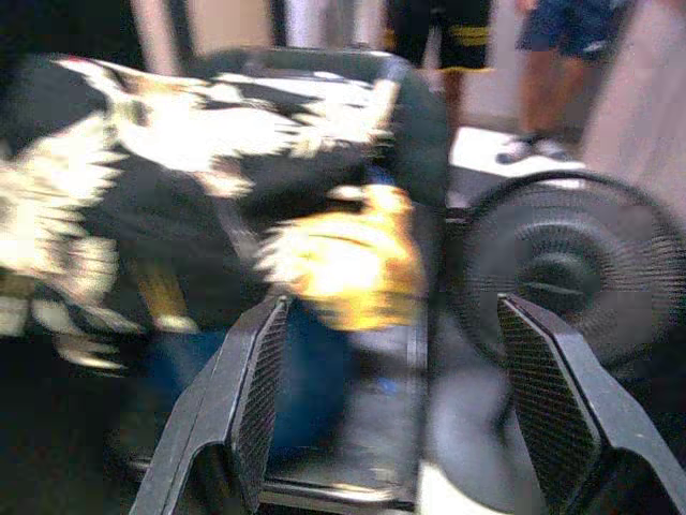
Prompt: In this picture, how far from the camera is the spot at (470, 244) (centimeters)? Tell me briefly.
Response: Close to 67.0 cm.

Prompt: Measure the spot at (68, 174) to the spot at (592, 474), straight line. Measure in centimeters. Answer in a sentence.
Response: My estimate is 31.1 cm.

Prompt: what depth is the spot at (68, 174) at
Measure in centimeters. Tell me briefly.
Response: 27.9 cm or so.

Prompt: How far are the spot at (259, 184) and the spot at (189, 186) from each other (centimeters)? Answer in a sentence.
Response: They're about 4.7 cm apart.

Prompt: Depth-wise, which is further back, the spot at (70, 176) or the spot at (592, 474)? Tell me briefly.
Response: the spot at (70, 176)

